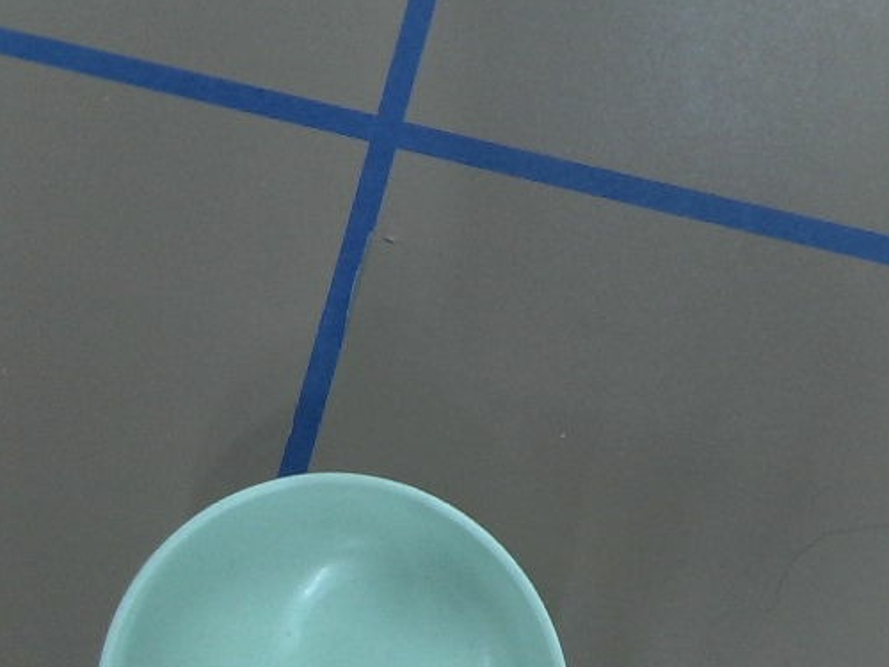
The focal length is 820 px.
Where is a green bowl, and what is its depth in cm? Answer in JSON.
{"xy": [331, 634], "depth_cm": 28.2}
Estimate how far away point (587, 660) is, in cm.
28.6
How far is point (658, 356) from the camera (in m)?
0.29
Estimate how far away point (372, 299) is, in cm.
29.5
